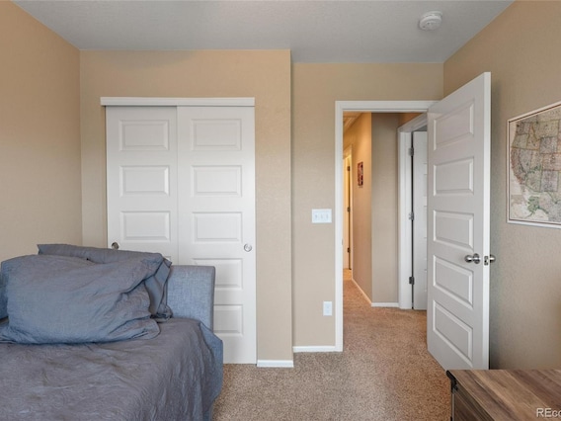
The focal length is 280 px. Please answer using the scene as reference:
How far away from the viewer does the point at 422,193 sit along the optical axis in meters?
3.35

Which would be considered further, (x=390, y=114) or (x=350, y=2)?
(x=390, y=114)

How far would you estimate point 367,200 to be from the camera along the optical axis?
144 inches

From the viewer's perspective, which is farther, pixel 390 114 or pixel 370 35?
pixel 390 114

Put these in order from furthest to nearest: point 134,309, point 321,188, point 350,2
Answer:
point 321,188, point 350,2, point 134,309

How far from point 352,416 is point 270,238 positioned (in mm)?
1264

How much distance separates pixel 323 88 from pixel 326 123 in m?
0.30

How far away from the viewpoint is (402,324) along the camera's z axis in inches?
117

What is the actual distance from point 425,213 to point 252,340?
2.44m

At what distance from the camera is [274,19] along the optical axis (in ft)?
6.05

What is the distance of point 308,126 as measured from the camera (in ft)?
7.98

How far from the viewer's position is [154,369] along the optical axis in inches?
40.7

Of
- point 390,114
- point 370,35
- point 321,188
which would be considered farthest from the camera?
point 390,114

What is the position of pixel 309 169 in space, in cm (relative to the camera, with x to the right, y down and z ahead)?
(25, -35, 244)

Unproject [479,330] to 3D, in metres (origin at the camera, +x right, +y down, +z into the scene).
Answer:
(1.22, 0.73, 1.71)

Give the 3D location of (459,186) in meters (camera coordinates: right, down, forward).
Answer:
(1.22, -0.16, 1.91)

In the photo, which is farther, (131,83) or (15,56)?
(131,83)

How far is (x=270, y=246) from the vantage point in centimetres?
225

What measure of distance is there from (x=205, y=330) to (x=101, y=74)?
84.4 inches

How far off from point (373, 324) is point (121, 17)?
3375 mm

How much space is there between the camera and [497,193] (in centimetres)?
178

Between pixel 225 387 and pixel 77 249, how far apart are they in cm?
132

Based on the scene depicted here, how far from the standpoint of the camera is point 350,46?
2.17 meters
